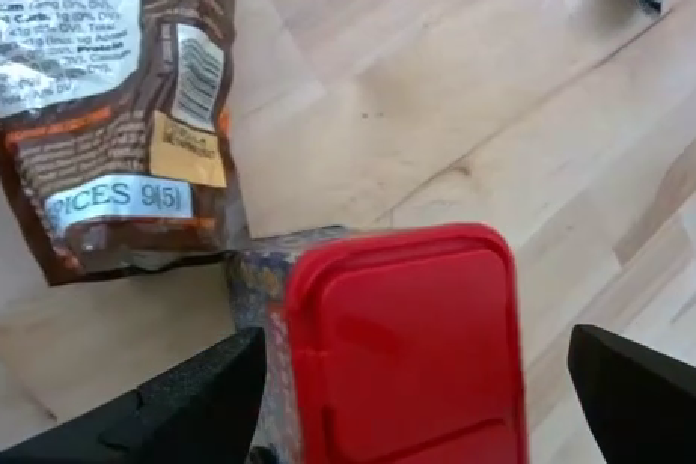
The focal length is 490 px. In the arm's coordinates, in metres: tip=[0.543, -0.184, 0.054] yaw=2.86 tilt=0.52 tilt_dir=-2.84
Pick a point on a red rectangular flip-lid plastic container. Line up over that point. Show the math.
Red rectangular flip-lid plastic container: at (402, 303)
Spot straight below the gripper: (420, 346)
Error right in the image ≈ -0.015 m
Error up in the image ≈ 0.013 m
Image right, in the arm's axes = (cos(yaw), sin(yaw)) = (cos(2.86), sin(2.86)) = (-0.961, 0.278)
Image up, in the arm's axes = (-sin(yaw), cos(yaw)) = (-0.278, -0.961)
Move = error right * image right + error up * image up = -0.015 * (-0.961, 0.278) + 0.013 * (-0.278, -0.961) = (0.011, -0.017) m
Goal = tip + move = (0.543, -0.184) + (0.011, -0.017) = (0.554, -0.201) m
Length of the move = sqrt(0.011^2 + (-0.017)^2) = 0.02025 m
Already lined up (within 0.02 m)? 0.02025 >= 0.02, so no
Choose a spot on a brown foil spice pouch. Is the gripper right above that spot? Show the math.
Brown foil spice pouch: at (97, 67)
Spot straight below the gripper: (420, 346)
Error right in the image ≈ -0.064 m
Error up in the image ≈ 0.066 m
Image right, in the arm's axes = (cos(yaw), sin(yaw)) = (cos(2.86), sin(2.86)) = (-0.961, 0.278)
Image up, in the arm's axes = (-sin(yaw), cos(yaw)) = (-0.278, -0.961)
Move = error right * image right + error up * image up = -0.064 * (-0.961, 0.278) + 0.066 * (-0.278, -0.961) = (0.043, -0.081) m
Goal = tip + move = (0.543, -0.184) + (0.043, -0.081) = (0.586, -0.265) m
Length of the move = sqrt(0.043^2 + (-0.081)^2) = 0.092 m
Lined up (within 0.02 m)? 0.092 >= 0.02, so no
